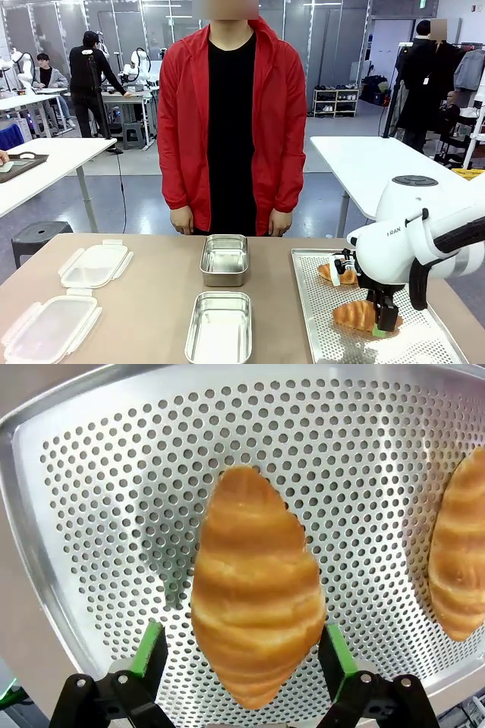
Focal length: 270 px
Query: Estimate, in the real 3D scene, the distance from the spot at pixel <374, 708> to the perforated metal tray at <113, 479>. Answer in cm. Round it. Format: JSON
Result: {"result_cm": 16}
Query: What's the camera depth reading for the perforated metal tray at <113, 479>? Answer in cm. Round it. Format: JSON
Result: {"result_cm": 13}
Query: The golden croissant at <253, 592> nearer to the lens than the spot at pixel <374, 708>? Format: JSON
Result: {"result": false}
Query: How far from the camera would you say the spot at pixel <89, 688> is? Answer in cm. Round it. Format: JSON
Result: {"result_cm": 8}
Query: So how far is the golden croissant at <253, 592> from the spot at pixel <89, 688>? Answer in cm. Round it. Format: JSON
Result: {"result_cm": 8}
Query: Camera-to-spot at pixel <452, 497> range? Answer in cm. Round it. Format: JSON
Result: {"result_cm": 13}
